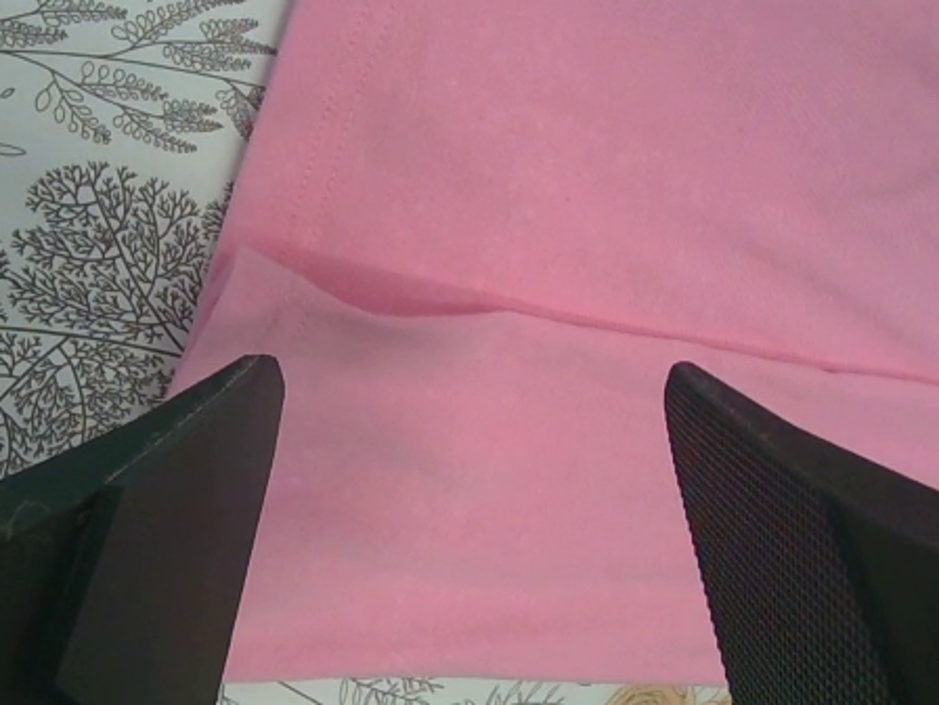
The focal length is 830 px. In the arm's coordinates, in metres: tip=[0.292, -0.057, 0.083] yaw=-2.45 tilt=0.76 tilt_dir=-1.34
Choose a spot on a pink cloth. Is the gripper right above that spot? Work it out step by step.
Pink cloth: pixel (753, 72)
Spot straight below the gripper: (367, 297)
Offset right in the image ~ 0.115 m
Offset up in the image ~ 0.057 m
Image right, in the arm's axes = (cos(yaw), sin(yaw)) = (cos(-2.45), sin(-2.45)) = (-0.770, -0.638)
Image up, in the arm's axes = (-sin(yaw), cos(yaw)) = (0.638, -0.770)
Move = offset right * image right + offset up * image up = 0.115 * (-0.770, -0.638) + 0.057 * (0.638, -0.770) = (-0.052, -0.117) m
New position = tip + move = (0.292, -0.057) + (-0.052, -0.117) = (0.240, -0.174) m
Distance to move = sqrt((-0.052)**2 + (-0.117)**2) = 0.128 m
Lined up (within 0.02 m)? 0.128 >= 0.02, so no
